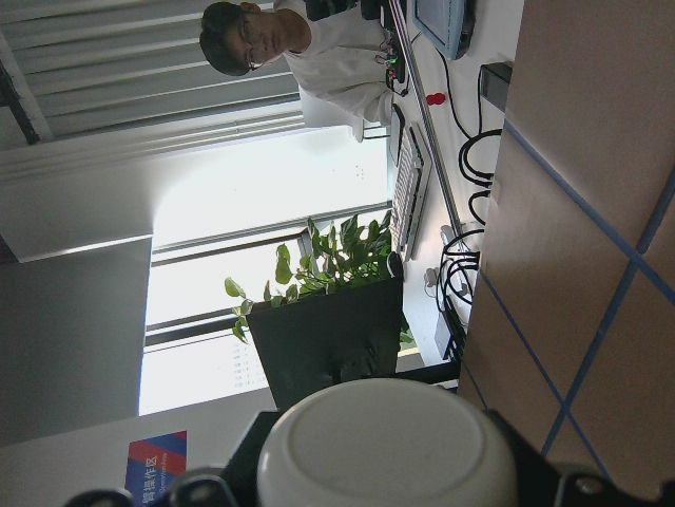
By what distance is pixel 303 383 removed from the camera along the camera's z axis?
1141 millimetres

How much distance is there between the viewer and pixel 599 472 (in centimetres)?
52.3

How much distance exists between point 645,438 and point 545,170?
26.8cm

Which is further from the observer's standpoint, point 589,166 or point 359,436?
point 589,166

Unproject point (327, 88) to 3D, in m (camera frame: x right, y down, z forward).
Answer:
(-0.040, -0.533, 1.583)

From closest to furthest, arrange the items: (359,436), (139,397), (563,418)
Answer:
(359,436)
(563,418)
(139,397)

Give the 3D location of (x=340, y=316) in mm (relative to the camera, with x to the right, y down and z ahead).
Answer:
(1, 127, 989)

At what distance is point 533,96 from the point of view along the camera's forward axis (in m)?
0.504

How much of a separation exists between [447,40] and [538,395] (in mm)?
556

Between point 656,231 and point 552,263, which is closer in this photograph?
point 656,231

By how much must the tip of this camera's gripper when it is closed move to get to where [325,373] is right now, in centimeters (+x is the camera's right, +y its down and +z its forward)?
(-4.5, 21.6, 96.3)

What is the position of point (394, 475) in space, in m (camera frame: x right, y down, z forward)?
(0.012, 0.050, 0.109)

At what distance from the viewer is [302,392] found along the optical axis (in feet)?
3.823

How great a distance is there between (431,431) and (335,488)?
0.028m

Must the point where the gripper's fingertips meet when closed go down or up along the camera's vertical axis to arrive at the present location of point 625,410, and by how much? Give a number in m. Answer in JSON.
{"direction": "down", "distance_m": 0.089}

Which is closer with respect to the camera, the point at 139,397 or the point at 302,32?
the point at 302,32

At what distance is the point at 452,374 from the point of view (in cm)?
109.7

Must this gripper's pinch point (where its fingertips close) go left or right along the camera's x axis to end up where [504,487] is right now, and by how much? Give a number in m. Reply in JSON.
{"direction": "right", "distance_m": 0.025}

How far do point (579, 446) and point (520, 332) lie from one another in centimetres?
15.0

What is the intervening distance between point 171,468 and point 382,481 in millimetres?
2657

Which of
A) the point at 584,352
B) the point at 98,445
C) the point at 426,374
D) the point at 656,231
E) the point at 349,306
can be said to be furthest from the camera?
the point at 98,445

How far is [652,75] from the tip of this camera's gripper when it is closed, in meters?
0.338

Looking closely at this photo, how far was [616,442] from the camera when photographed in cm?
48.1

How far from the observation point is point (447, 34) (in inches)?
30.94

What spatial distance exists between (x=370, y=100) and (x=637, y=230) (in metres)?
1.303

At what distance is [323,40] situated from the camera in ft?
4.808

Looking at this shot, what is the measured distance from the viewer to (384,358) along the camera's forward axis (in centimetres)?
113.7
